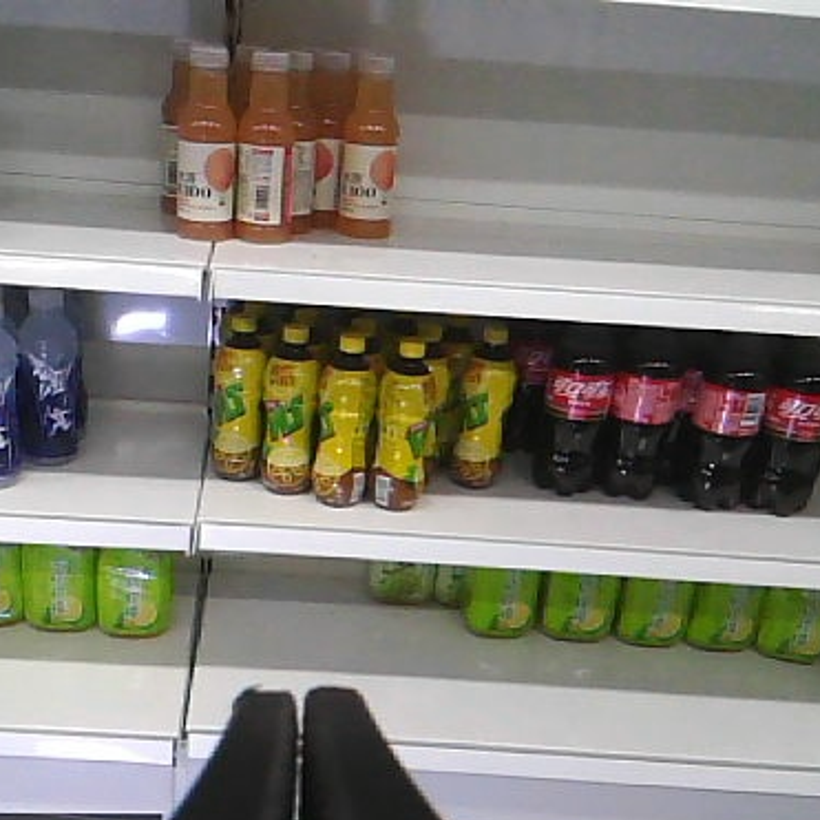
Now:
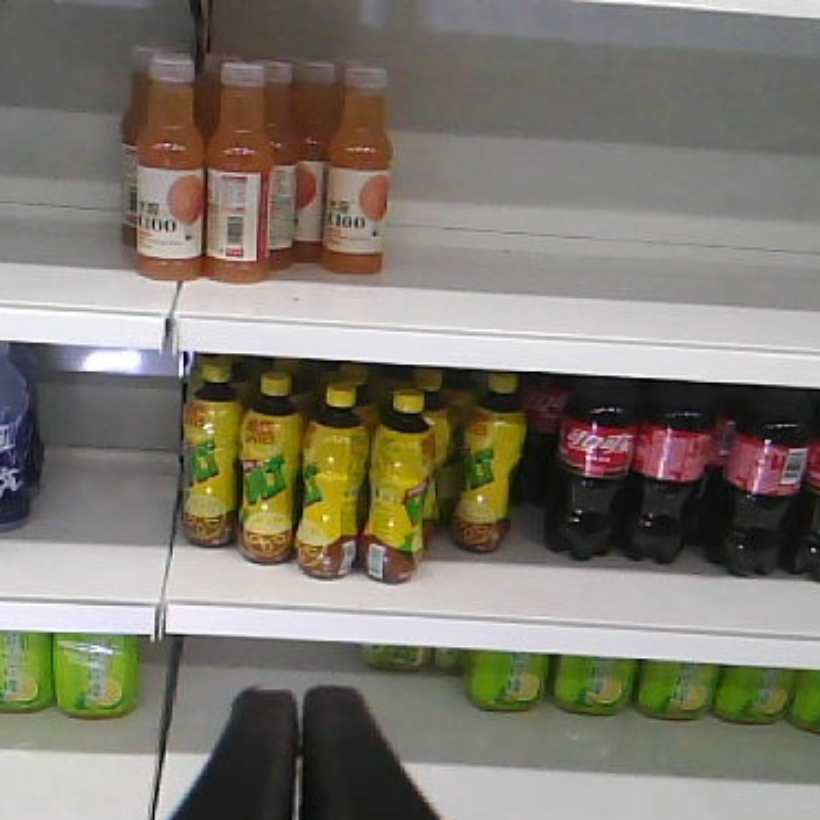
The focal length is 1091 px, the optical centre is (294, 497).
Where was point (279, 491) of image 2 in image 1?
[298, 428]
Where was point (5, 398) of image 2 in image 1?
[59, 347]
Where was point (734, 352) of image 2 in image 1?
[693, 301]
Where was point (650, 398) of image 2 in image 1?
[626, 350]
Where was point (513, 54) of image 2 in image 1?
[507, 46]
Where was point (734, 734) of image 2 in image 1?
[706, 660]
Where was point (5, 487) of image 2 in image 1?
[57, 425]
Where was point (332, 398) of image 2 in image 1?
[345, 345]
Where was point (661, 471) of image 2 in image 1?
[637, 415]
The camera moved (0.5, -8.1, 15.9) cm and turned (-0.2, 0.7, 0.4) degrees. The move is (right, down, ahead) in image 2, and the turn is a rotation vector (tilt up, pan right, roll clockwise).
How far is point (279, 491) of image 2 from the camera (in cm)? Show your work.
Same point in image 1: (298, 428)
Lens distortion: small
Corrected for the turn = (298, 428) rotated by (0.2, -0.7, -0.4) degrees = (284, 424)
Parallax in y = 424 - 491 = -67 px
Pixels from centre = 424 - 497 = -73 px
Depth = (focal length × move down - pixels from centre × move ahead) / parallax = (1091 × (-8.1) - (-73) × 15.9) / (-67) = (-8837.1 - (-1160.7)) / (-67) = -7676.4 / (-67) = 114.6 cm
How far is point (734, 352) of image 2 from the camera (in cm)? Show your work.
Same point in image 1: (693, 301)
Lens distortion: small
Corrected for the turn = (693, 301) rotated by (0.2, -0.7, -0.4) degrees = (677, 295)
Parallax in x = 677 - 734 = -57 px
Pixels from centre = 677 - 294 = 383 px
Depth = (focal length × move right - pixels from centre × move ahead) / parallax = (1091 × 0.5 - 383 × 15.9) / (-57) = (545.5 - 6089.7) / (-57) = -5544.2 / (-57) = 97.3 cm
